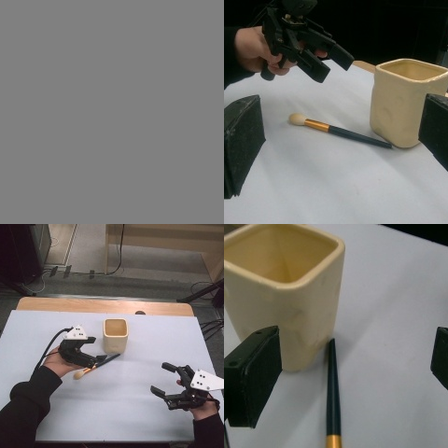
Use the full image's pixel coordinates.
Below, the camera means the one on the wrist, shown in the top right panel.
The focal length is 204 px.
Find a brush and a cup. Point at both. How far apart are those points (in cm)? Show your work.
Brush: pixel (340, 130), depth ≈ 33.0 cm
Cup: pixel (405, 100), depth ≈ 25.9 cm
Difference across the image ≈ 9.2 cm
Depth difference = 33.0 − 25.9 = 7.1 cm
Straight-line distance = √(difference across the image² + depth difference²) = √(9.2² + 7.1²) = 11.6 cm
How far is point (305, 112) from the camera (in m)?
0.404
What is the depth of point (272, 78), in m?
0.349
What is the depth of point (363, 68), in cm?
67.1
